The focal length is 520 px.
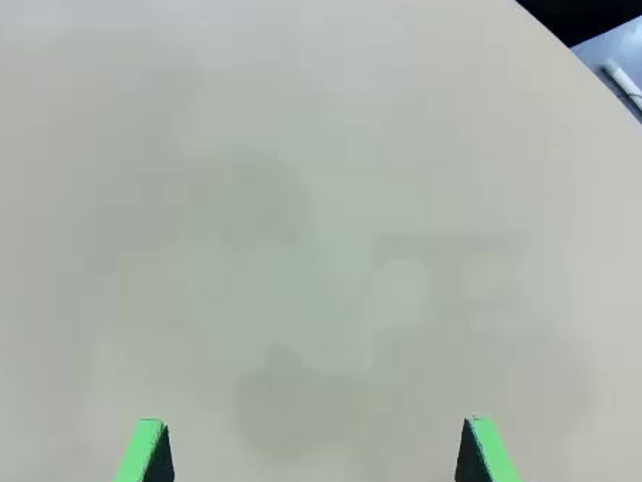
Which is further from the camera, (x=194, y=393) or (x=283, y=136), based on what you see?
(x=283, y=136)

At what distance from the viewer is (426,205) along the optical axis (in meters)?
0.291

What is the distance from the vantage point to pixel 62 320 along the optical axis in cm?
23.7

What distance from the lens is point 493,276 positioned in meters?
0.292

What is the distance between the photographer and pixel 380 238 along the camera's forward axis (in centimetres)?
28.1

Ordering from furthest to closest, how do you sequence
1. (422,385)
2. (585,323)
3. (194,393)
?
(585,323)
(422,385)
(194,393)

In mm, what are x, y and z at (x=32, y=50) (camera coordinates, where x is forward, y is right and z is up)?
(262, -170, 117)

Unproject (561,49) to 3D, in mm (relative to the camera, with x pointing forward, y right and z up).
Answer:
(346, 180, 146)

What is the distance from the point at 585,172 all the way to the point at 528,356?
13.5cm

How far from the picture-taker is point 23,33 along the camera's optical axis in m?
0.263

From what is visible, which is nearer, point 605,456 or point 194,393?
point 194,393

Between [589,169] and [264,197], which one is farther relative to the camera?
[589,169]

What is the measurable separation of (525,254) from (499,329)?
0.049m

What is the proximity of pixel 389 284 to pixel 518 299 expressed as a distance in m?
0.083

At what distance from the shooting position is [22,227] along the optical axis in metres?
0.242

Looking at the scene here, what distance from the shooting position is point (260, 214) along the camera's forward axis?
0.885 feet

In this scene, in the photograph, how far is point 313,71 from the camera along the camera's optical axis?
0.965ft

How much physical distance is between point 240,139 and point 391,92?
0.316ft

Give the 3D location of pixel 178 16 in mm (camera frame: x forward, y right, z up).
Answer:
(285, -84, 136)

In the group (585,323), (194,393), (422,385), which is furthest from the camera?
(585,323)

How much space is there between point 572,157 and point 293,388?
239 mm

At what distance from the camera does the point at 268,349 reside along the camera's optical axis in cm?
25.6

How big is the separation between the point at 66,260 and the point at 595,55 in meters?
1.777
